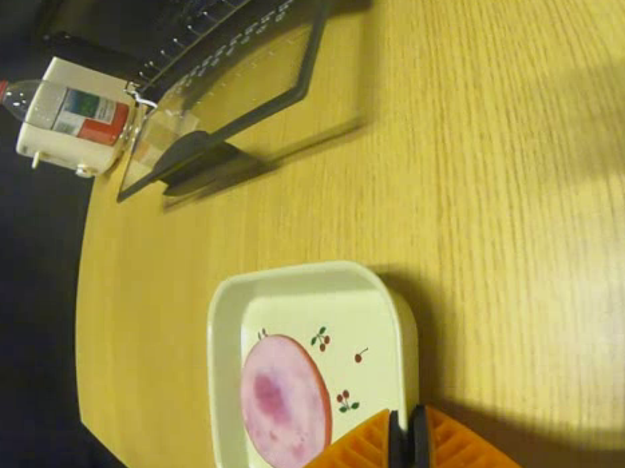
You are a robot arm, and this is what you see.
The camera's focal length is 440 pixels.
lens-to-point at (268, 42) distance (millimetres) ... 249
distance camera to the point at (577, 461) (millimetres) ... 108
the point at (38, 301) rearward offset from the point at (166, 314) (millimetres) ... 645
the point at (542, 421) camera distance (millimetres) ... 123
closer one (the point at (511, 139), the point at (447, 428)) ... point at (447, 428)
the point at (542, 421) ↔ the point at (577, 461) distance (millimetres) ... 22
